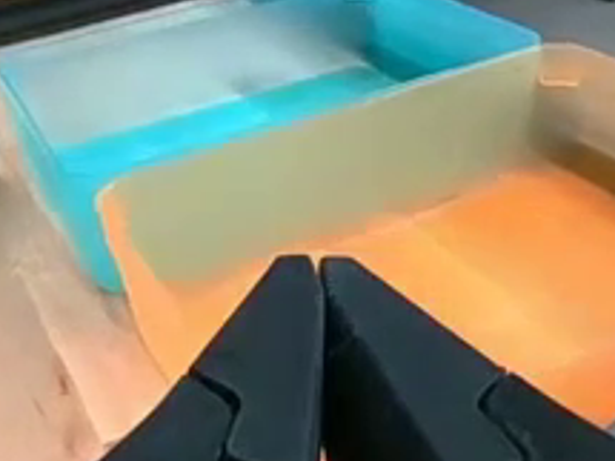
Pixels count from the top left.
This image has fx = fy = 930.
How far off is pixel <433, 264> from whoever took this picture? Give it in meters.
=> 0.431
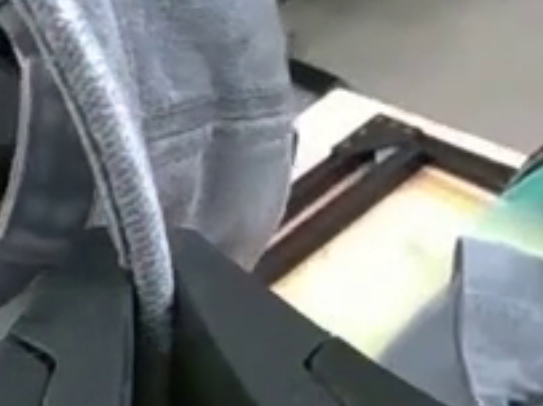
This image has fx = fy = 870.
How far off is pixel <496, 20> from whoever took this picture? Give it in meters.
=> 2.676
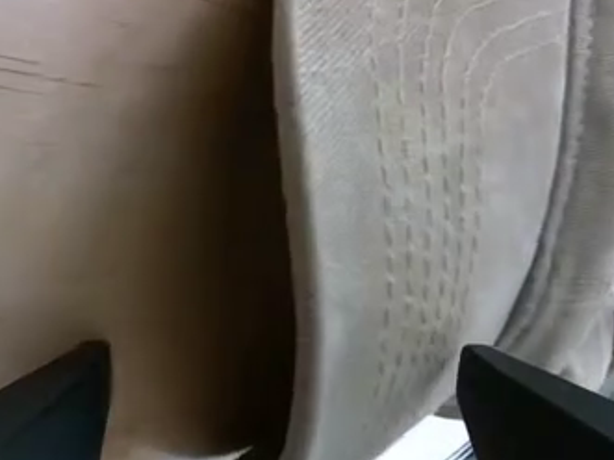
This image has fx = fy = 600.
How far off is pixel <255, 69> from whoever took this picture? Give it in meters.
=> 0.118
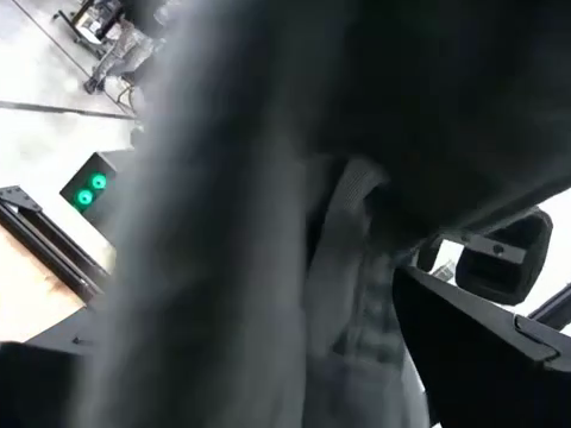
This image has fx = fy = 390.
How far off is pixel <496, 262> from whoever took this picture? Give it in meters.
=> 0.261
